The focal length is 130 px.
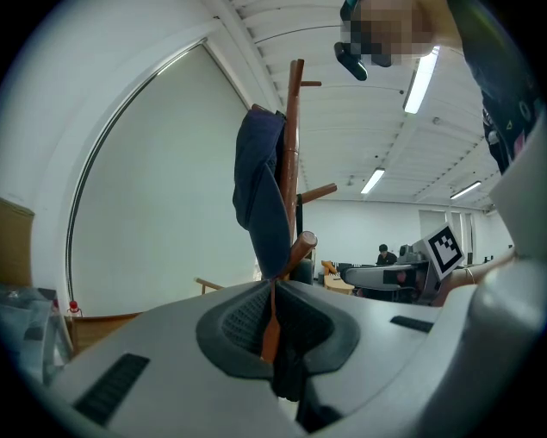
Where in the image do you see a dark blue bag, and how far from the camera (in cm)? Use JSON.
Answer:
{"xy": [260, 197], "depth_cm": 14.6}

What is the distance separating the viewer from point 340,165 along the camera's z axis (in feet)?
8.785

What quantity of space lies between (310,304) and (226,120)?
4.673 ft

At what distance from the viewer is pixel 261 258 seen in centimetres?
15.4

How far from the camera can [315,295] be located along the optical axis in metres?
0.077

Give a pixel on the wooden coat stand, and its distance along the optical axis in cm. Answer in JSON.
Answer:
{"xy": [295, 145], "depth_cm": 22.1}

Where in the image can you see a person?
[387, 254]

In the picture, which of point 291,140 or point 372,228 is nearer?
point 291,140

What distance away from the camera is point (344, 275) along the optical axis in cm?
17.6

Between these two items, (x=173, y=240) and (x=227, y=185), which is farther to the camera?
(x=227, y=185)

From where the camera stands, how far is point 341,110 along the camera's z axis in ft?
4.681

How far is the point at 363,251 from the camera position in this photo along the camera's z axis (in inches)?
139.78

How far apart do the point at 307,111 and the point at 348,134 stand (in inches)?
32.60

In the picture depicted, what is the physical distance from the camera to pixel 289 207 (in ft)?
0.650

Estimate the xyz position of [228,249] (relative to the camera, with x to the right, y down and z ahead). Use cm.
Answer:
(-43.7, 29.9, 121.6)

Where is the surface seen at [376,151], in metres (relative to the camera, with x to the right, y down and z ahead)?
(2.010, -1.329, 2.003)

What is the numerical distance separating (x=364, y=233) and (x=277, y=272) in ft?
14.956

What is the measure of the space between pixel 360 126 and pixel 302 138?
3.290 feet

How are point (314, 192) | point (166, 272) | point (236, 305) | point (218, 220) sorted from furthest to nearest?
point (218, 220) > point (166, 272) > point (314, 192) > point (236, 305)

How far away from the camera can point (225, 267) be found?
116.8 centimetres
